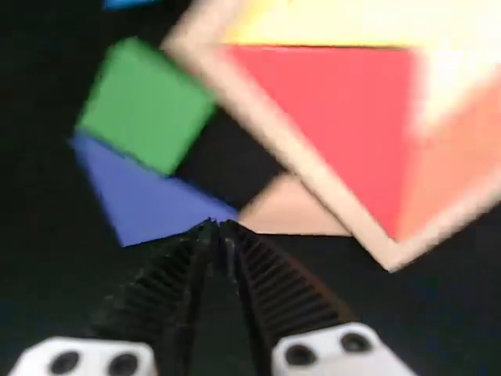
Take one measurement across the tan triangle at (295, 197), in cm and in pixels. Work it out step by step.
Real size ~ 2.4 cm
Endpoints: (294, 233), (296, 176)
Size in pixels = sqrt((296 - 294)**2 + (233 - 176)**2) = 57 px
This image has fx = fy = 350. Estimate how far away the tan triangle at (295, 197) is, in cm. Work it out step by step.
Depth = focal length * real size / size in pixels = 350 * 2.4 / 57 = 14.7 cm
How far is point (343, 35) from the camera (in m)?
0.12
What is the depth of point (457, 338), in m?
0.17
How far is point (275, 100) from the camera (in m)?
0.12
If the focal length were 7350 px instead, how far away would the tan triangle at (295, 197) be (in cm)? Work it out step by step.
Depth = focal length * real size / size in pixels = 7350 * 2.4 / 57 = 309.5 cm
